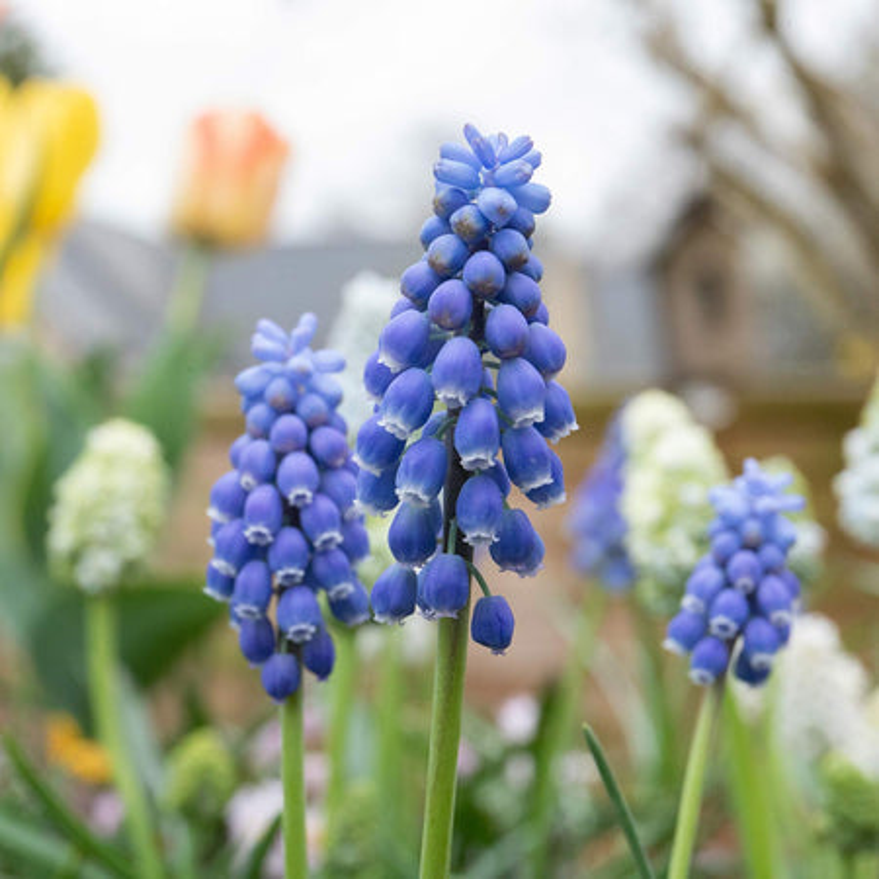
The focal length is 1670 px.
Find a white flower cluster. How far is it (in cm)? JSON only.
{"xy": [667, 493], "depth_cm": 30.7}
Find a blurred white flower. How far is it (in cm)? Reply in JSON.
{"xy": [108, 506], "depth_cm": 30.7}
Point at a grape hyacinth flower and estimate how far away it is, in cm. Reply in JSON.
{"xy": [288, 510], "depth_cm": 23.3}
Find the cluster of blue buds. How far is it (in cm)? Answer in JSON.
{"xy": [465, 391], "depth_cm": 19.6}
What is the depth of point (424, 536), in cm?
20.3
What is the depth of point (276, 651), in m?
0.230
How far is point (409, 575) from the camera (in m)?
0.207
